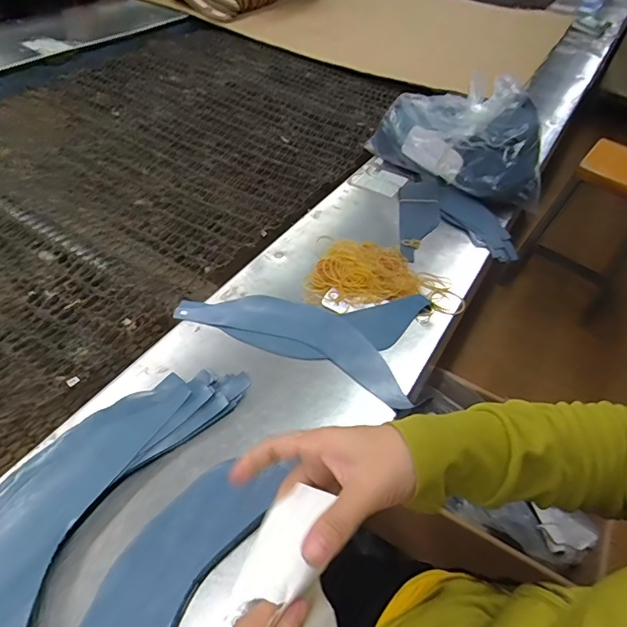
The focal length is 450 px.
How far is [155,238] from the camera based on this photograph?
66.2cm

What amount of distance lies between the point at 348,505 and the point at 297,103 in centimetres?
94.4

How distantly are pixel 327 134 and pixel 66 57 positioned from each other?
0.641 meters

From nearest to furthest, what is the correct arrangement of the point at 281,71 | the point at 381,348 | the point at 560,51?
the point at 381,348, the point at 281,71, the point at 560,51

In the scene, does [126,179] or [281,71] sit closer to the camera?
[126,179]

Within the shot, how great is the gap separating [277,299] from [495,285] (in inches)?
61.15

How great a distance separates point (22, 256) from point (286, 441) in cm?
51.3

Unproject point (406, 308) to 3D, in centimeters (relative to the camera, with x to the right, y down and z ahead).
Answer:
(11.4, -0.7, 55.6)

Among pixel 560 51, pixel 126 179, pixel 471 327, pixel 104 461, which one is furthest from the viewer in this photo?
pixel 471 327

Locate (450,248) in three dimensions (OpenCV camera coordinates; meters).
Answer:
(0.201, -0.096, 0.666)

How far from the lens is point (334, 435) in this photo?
29.6 cm

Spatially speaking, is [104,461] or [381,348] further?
[381,348]

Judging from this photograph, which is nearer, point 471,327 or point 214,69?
point 214,69

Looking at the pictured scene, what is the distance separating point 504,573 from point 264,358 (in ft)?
2.148

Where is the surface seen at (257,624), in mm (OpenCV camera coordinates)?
(-30, 168, 244)

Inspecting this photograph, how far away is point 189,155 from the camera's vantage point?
0.840m

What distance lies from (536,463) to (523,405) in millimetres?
47

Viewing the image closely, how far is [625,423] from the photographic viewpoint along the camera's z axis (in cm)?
35.2

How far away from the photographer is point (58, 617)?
0.328 meters

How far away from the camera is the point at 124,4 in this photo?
1293 millimetres

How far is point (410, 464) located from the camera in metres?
0.272

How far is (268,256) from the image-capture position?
0.611 meters

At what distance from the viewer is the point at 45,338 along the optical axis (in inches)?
20.52
